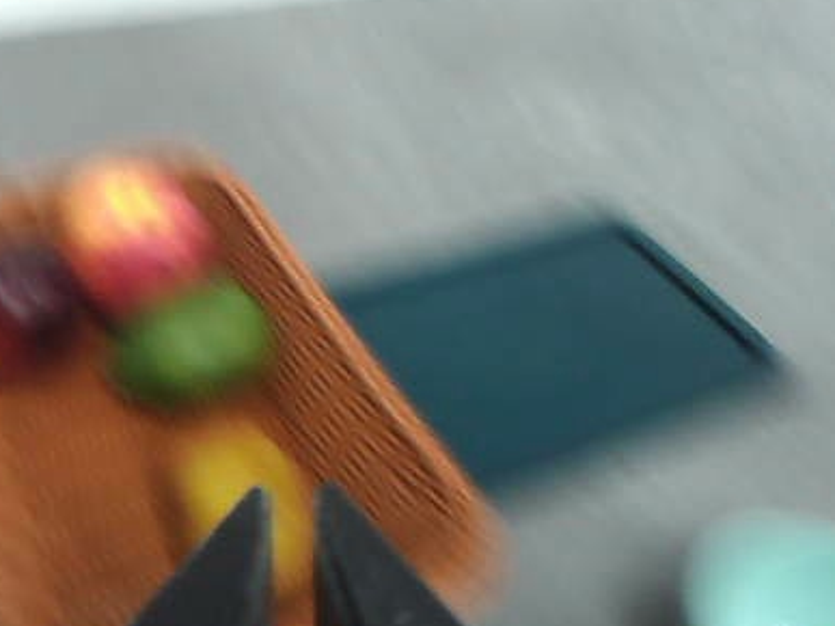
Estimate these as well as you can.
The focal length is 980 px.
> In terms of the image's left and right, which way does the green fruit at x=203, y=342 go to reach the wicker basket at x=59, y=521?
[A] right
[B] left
B
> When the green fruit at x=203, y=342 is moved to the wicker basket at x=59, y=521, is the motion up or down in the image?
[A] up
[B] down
B
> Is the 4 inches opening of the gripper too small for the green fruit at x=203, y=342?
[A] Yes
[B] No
B
